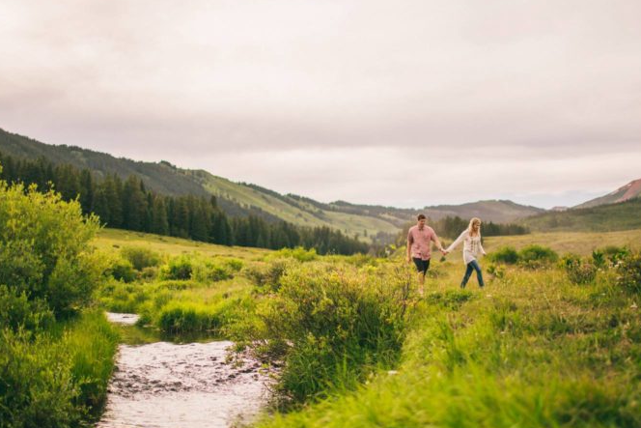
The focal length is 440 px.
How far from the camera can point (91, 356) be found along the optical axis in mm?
10944

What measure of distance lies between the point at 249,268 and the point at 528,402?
91.4ft

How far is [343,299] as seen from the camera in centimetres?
979

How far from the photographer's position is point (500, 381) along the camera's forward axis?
4.85m

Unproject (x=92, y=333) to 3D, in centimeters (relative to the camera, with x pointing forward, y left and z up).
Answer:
(1322, 680, -360)

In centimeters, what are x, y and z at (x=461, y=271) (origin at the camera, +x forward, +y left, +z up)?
(2824, -931, -378)

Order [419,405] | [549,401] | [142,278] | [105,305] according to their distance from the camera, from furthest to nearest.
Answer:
[142,278] → [105,305] → [419,405] → [549,401]

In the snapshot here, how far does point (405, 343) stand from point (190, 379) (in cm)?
607

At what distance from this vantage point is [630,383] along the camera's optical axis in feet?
15.0

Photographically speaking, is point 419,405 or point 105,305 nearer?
point 419,405

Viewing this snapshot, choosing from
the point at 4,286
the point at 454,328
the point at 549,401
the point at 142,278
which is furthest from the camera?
the point at 142,278

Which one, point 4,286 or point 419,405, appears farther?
point 4,286

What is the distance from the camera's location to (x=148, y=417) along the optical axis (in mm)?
9016

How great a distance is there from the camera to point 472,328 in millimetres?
7849

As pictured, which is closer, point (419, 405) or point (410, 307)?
point (419, 405)

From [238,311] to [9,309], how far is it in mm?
7136

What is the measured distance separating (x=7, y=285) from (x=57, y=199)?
5215 mm

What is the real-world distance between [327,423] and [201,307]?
14.7 metres

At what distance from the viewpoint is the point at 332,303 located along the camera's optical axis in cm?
947

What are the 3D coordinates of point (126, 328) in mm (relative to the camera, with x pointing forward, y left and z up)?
(18009, 7875, -4720)

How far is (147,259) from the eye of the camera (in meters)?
40.3

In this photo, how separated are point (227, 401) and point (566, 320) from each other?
23.8 feet

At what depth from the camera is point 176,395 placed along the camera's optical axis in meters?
10.3
